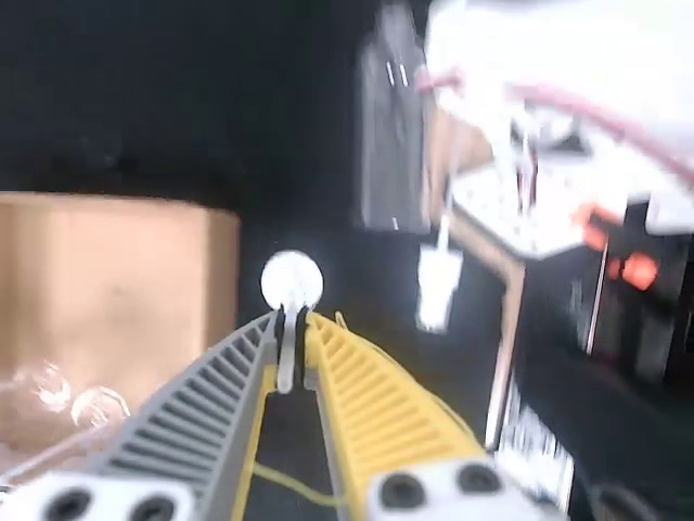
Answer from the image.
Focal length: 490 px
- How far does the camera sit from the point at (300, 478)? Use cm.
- 30.2cm.
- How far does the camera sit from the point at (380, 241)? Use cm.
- 29.8cm.
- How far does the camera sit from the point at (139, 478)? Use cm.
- 7.8cm.
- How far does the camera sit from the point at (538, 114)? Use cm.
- 28.3cm.
